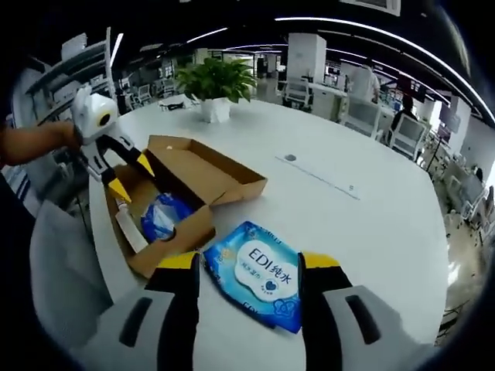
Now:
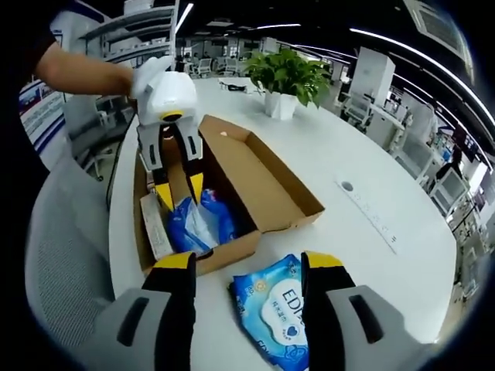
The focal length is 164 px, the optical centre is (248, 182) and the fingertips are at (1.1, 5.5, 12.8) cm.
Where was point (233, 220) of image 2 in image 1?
[189, 208]
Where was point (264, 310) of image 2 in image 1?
[237, 273]
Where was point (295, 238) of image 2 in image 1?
[249, 210]
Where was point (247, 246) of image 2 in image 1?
[203, 222]
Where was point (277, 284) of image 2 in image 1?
[241, 248]
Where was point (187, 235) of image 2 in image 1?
[157, 229]
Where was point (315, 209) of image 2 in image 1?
[253, 178]
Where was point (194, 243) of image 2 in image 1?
[163, 233]
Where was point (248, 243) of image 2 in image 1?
[203, 219]
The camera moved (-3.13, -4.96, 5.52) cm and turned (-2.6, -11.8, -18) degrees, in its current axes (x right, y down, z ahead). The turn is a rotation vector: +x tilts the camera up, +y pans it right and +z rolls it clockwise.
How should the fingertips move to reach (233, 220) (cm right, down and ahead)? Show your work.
Match in image 1: (189, 208)
Lens distortion: small
Without the rotation = (189, 208) rotated by (2.6, 11.8, 18) degrees = (221, 186)
Shift in y = 186 - 220 = -34 px
Pixels from centre = 186 - 182 = 4 px
Depth = (focal length * move down - pixels from centre * move ahead) / shift = (164 * (-4.96) - 4 * 5.52) / (-34) = (-813.44 - 22.08) / (-34) = -835.52 / (-34) = 24.6 cm
Right of the camera = (x - centre x) * depth / focal length = (233 - 248) * 24.6 / 164 = -2.2 cm
Down from the camera = (y - centre y) * depth / focal length = (220 - 182) * 24.6 / 164 = 5.7 cm
Offset = (right, down, depth) - fingertips = (-2.2, 5.7, 24.6) - (1.1, 5.5, 12.8) = (-3.3, 0.2, 11.8) cm
Between the fingers? no
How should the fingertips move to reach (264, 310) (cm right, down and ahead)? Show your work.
Match in image 1: (237, 273)
Lens distortion: too large to triangulate
Estimated depth: about 16.4 cm
Right of the camera: about 2.1 cm
Down from the camera: about 16.6 cm
Offset = (right, down, depth) - fingertips = (2.1, 16.6, 16.4) - (1.1, 5.5, 12.8) = (1.0, 11.1, 3.6) cm
Between the fingers? no
